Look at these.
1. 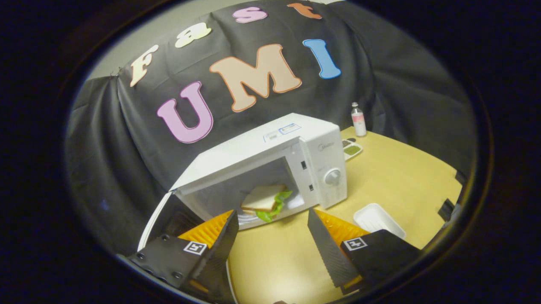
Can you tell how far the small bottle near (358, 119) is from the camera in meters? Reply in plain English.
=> The z-distance from the camera to the small bottle near (358, 119) is 0.531 m.
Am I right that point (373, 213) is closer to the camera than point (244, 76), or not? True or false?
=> true
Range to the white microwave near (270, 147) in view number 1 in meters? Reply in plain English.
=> The white microwave near (270, 147) in view number 1 sits 0.263 m from the camera.
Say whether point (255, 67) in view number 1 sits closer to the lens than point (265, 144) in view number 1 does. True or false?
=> false
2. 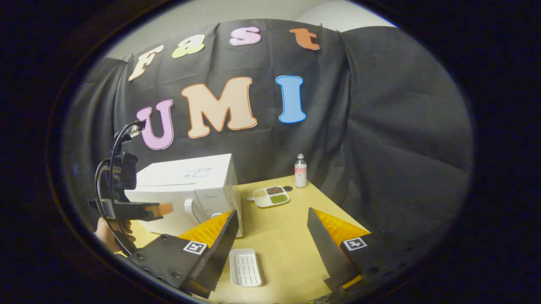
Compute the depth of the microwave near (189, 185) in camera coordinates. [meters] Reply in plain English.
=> Looking through the camera, the microwave near (189, 185) is about 0.288 m away.
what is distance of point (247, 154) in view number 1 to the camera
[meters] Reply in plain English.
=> The distance from the camera to point (247, 154) in view number 1 is 0.278 m.
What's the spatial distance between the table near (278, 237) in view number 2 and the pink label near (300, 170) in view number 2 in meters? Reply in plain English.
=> The distance of the table near (278, 237) in view number 2 from the pink label near (300, 170) in view number 2 is about 0.353 m.
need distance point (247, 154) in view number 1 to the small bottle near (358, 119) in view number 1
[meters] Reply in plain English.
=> The segment joining point (247, 154) in view number 1 and the small bottle near (358, 119) in view number 1 has a length of 0.553 m.
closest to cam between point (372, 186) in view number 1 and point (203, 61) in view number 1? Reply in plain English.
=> Checking point (372, 186) in view number 1 against point (203, 61) in view number 1, the one with less depth is point (372, 186) in view number 1.
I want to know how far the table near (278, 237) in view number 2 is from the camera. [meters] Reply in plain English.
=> The scene depth at the table near (278, 237) in view number 2 is 0.360 m.
